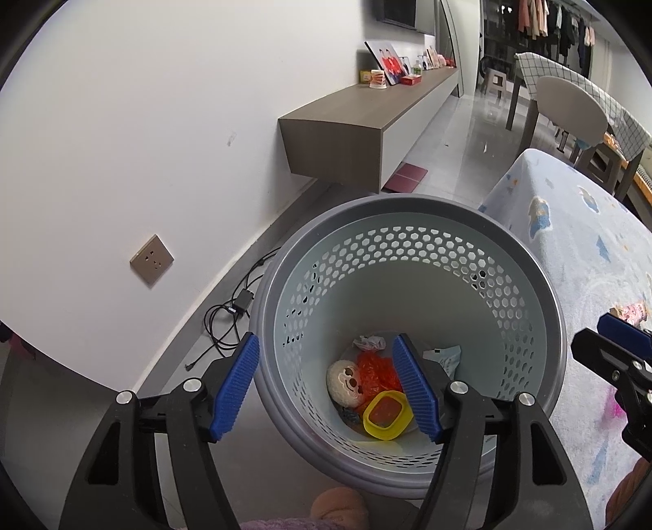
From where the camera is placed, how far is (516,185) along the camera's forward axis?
0.391 meters

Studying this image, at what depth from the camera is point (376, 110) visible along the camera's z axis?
61.3 cm

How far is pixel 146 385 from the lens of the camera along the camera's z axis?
513 millimetres

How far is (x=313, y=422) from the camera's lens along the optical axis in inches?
6.13

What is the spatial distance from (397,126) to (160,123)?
61.1 centimetres

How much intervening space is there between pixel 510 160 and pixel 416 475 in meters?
1.768

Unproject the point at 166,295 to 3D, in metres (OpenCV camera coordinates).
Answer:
(-0.398, 0.056, 0.531)

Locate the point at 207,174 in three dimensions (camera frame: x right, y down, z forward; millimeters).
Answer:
(-286, -235, 517)

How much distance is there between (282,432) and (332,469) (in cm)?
3.8

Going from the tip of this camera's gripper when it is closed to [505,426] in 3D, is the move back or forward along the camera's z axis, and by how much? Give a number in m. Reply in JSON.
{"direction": "back", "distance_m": 0.075}

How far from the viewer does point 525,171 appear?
327 mm

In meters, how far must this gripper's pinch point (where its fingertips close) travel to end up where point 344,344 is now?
0.260

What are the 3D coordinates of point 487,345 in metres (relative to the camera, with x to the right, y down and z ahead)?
(0.195, 0.088, 0.250)

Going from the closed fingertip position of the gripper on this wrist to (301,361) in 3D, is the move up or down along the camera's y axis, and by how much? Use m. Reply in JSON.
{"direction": "down", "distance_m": 0.054}

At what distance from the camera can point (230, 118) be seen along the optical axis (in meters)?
0.496

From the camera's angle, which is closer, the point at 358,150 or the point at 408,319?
the point at 408,319

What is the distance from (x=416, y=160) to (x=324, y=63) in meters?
0.671

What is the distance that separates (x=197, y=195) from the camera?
0.516 meters

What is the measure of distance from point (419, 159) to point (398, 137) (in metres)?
0.568

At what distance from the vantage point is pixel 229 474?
16.60 inches

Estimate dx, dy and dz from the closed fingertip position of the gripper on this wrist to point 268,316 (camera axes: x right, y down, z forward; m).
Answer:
(-0.043, -0.003, 0.049)

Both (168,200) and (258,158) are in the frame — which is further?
(258,158)

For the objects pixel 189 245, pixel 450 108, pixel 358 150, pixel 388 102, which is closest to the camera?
pixel 189 245

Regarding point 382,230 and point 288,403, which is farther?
point 382,230

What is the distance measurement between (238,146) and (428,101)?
0.888 m

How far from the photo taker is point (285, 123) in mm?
631

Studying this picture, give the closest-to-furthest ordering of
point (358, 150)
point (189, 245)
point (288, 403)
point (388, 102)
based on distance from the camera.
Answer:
1. point (288, 403)
2. point (189, 245)
3. point (358, 150)
4. point (388, 102)
